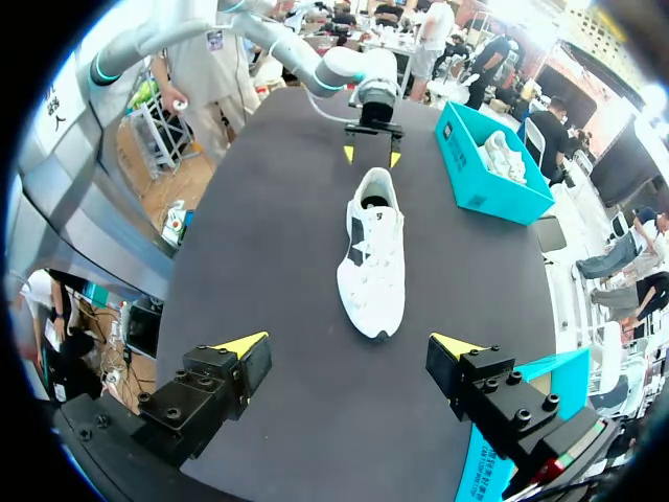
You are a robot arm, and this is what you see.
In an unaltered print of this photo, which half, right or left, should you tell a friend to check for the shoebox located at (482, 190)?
Right.
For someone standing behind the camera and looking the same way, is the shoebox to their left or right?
Right.
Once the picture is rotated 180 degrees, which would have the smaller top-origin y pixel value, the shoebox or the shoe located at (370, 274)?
The shoe.
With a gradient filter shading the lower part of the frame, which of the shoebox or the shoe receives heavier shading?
The shoe.
